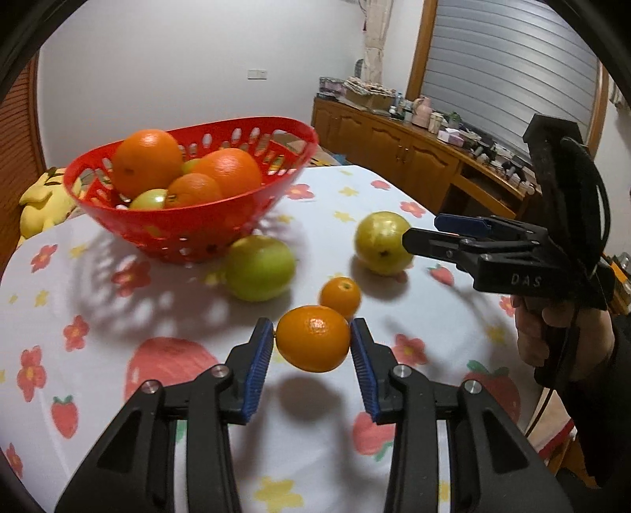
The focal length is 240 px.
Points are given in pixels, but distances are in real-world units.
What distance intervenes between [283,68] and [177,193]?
2.185 m

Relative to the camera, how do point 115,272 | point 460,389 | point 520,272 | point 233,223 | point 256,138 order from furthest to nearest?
point 256,138
point 115,272
point 233,223
point 520,272
point 460,389

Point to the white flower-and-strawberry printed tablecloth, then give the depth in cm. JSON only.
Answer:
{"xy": [118, 315], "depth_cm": 14.7}

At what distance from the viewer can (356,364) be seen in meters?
0.101

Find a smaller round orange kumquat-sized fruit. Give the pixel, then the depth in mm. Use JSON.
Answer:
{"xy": [340, 291], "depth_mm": 165}

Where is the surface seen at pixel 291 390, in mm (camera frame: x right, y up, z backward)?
(-14, -81, -139)

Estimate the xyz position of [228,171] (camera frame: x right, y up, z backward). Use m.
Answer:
(-0.069, 0.074, -0.181)

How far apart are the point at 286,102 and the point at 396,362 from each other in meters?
2.320

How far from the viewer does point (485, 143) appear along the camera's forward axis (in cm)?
100.9

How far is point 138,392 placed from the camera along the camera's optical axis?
0.056 metres

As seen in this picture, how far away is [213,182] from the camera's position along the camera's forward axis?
150 millimetres

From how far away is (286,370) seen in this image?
0.149m

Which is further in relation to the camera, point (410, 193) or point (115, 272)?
point (410, 193)

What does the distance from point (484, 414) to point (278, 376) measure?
0.124m

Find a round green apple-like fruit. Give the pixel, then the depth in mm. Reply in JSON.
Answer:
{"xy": [260, 268], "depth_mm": 157}

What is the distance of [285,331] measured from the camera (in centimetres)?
10.9

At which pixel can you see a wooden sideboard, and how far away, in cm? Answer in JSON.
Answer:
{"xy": [414, 158], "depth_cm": 130.9}

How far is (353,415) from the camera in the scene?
0.430 ft

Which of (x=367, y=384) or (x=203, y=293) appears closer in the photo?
(x=367, y=384)

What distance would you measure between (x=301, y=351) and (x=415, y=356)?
11.3 centimetres

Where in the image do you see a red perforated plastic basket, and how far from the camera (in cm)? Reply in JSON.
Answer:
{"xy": [189, 233], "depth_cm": 13.8}

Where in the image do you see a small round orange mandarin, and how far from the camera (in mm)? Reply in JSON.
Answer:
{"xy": [313, 339], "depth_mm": 103}

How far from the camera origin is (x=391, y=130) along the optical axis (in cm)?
137.6
